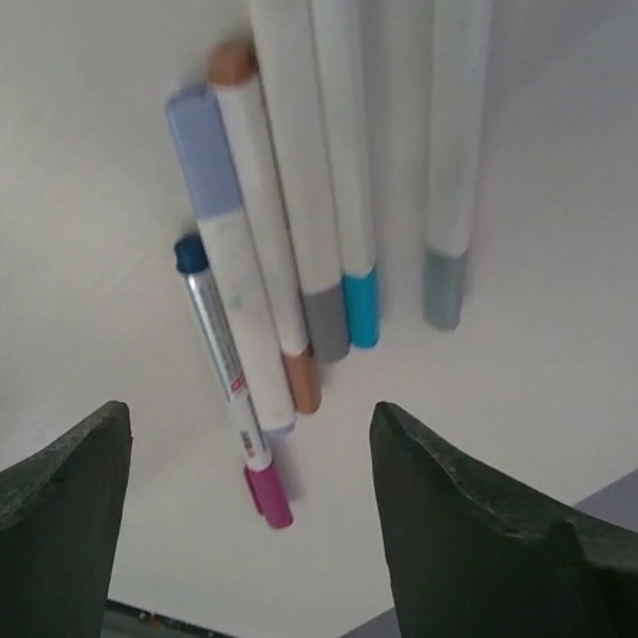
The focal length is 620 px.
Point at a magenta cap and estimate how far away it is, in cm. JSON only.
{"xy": [263, 480], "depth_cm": 24.3}
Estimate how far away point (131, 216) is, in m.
0.172
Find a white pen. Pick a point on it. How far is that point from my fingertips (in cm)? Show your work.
Where the fingertips would meet: pixel (251, 411), depth ≈ 14.9 cm
White pen: pixel (453, 30), depth ≈ 14.2 cm
Forward = object depth - fingertip depth = 14.2 - 14.9 = -0.7 cm
Right of the fingertips ≈ 4.7 cm
Down from the fingertips ≈ -8.8 cm
Distance = √(forward² + right² + down²) = √((-0.7)² + 4.7² + (-8.8)²) = 10.0 cm
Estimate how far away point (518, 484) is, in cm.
9.5
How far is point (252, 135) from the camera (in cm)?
15.2
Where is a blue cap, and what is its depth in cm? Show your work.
Position in the image: (196, 118)
Edges: (187, 88), (219, 214)
Apparent size = √((219 - 187)² + (214 - 88)²) = 130 px
Real size ≈ 3.2 cm
Distance from the camera = focal length × real size / apparent size = 620 × 3.2 / 130 = 15.3 cm
